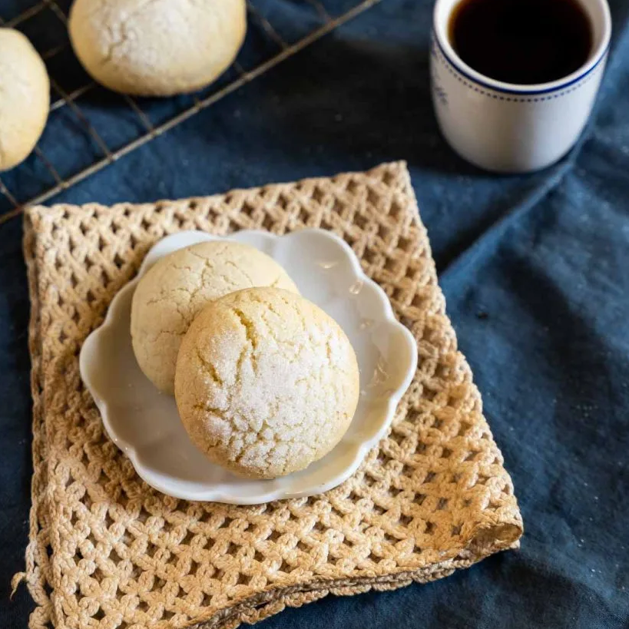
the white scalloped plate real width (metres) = 0.113
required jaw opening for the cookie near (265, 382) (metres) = 0.064
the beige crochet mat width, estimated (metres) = 0.161
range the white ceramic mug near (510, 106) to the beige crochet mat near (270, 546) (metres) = 0.186
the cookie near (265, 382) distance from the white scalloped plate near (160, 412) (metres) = 0.057
